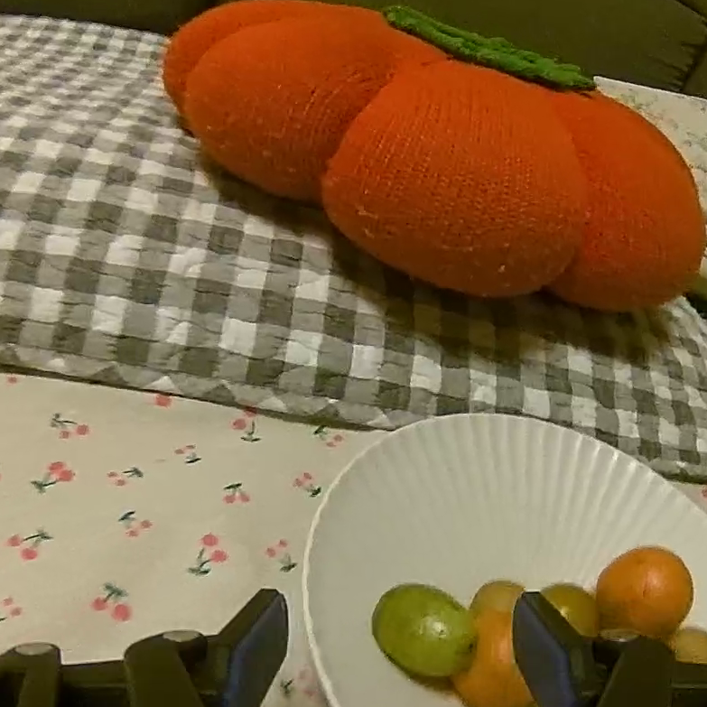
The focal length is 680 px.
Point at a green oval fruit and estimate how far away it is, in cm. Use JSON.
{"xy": [422, 628], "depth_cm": 20.8}
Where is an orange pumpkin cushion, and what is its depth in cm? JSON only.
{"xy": [482, 180], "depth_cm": 28.7}
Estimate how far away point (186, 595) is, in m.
0.230
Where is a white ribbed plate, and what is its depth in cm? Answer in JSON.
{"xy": [457, 502], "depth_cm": 28.0}
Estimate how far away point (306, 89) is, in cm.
28.3
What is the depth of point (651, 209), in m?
0.330
